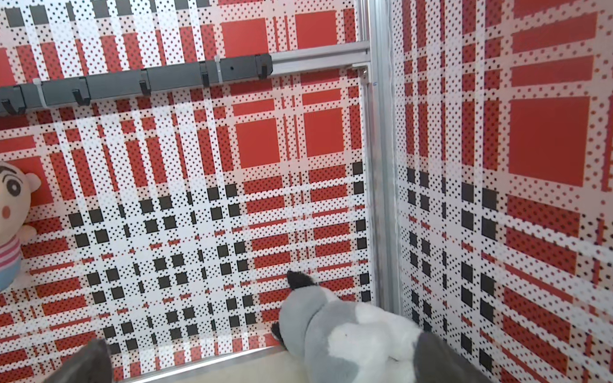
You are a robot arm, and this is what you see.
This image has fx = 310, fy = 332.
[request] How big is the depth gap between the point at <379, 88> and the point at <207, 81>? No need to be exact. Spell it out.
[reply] four inches
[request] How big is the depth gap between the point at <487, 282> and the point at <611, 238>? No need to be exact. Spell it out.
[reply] five inches
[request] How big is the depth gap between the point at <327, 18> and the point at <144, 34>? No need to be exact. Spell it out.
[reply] three inches
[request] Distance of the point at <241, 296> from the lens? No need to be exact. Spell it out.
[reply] twenty-two inches
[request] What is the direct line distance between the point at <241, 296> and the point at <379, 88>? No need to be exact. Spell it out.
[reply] sixteen inches
